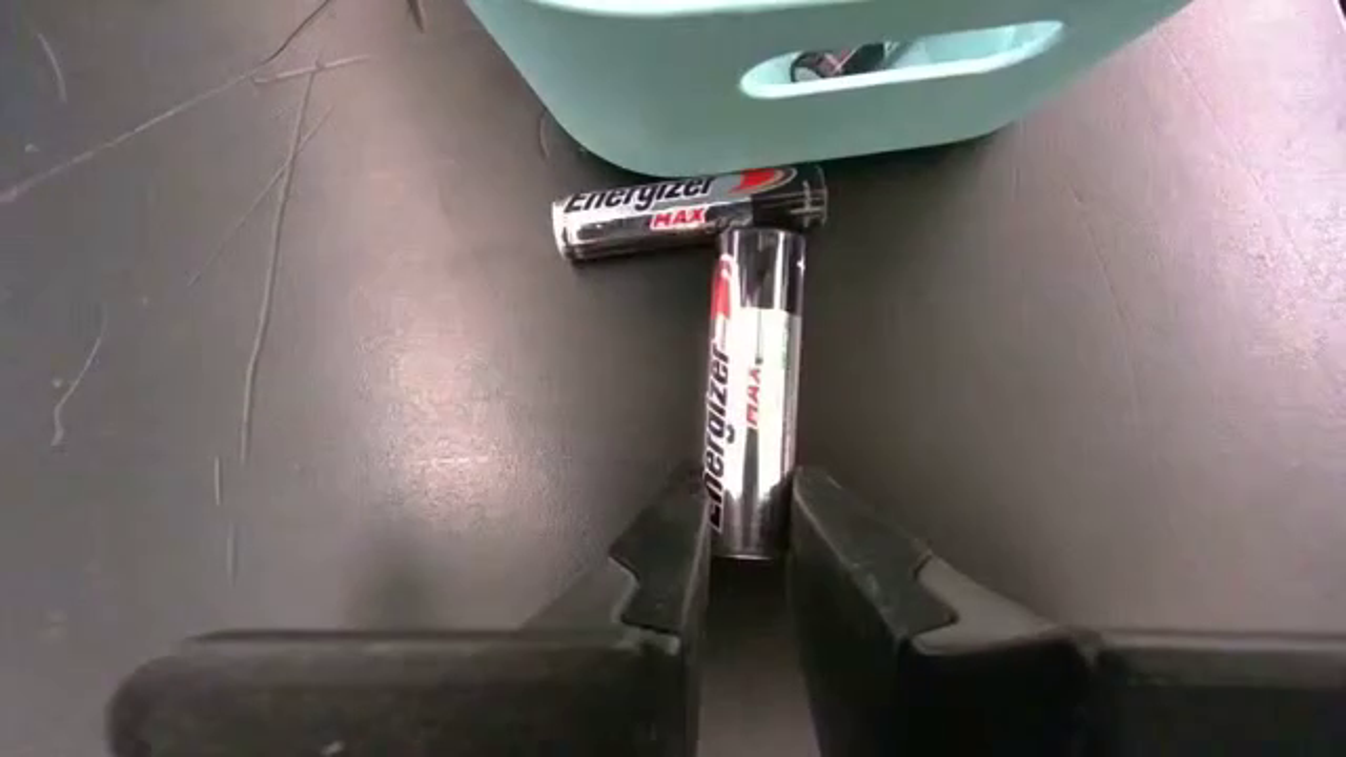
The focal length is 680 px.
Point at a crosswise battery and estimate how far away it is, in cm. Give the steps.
Pixel: (684, 207)
Edges: (554, 231), (827, 191)
Span in pixels = √((827 - 554)² + (231 - 191)²) = 276 px
Actual span ≈ 4.1 cm
Distance from the camera = focal length · actual span / span in pixels = 680 · 4.1 / 276 = 10.1 cm
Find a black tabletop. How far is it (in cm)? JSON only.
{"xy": [316, 421], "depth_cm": 10.6}
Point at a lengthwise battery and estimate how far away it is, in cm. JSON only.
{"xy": [751, 390], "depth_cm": 9.8}
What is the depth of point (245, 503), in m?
0.106
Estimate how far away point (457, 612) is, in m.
0.106
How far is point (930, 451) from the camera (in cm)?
10.5
